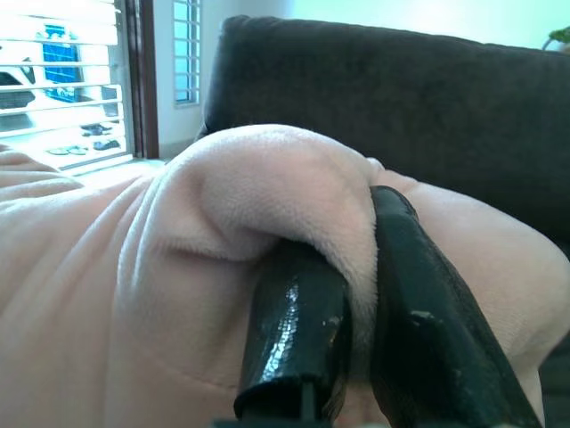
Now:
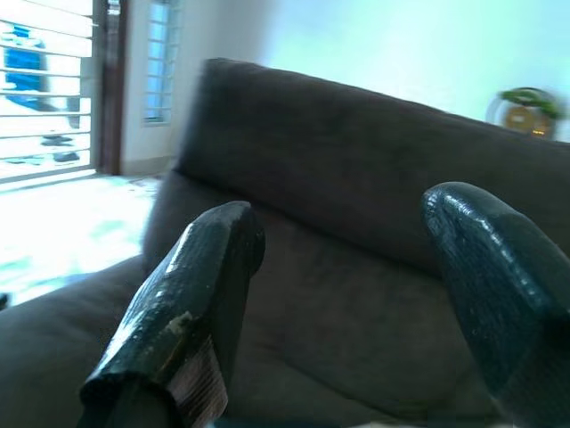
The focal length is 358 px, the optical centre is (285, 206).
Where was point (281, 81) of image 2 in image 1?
[302, 29]
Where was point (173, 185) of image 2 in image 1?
hidden
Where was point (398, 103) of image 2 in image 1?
[427, 37]
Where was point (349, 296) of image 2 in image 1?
hidden
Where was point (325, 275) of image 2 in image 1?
hidden
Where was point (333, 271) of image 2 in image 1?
hidden
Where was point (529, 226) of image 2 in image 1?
on the gripper
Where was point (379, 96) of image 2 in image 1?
[407, 32]
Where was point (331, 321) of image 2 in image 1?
hidden
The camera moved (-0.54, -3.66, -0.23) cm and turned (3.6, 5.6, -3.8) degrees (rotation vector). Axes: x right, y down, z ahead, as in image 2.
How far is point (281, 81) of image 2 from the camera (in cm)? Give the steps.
Same point in image 1: (302, 29)
Lens distortion: small
Corrected for the turn = (302, 29) rotated by (-3.6, -5.6, 3.8) degrees = (278, 57)
Disparity in y = 57 - 81 = -24 px
Pixels from centre = 57 - 206 = -149 px
Depth = (focal length * move down - pixels from centre * move ahead) / disparity = (358 * (-3.66) - (-149) * (-0.23)) / (-24) = (-1310.28 - 34.27) / (-24) = -1344.55 / (-24) = 56.0 cm
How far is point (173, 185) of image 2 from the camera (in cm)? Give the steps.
Same point in image 1: hidden, so can't triangulate
Depth by eye ~ 63.7 cm
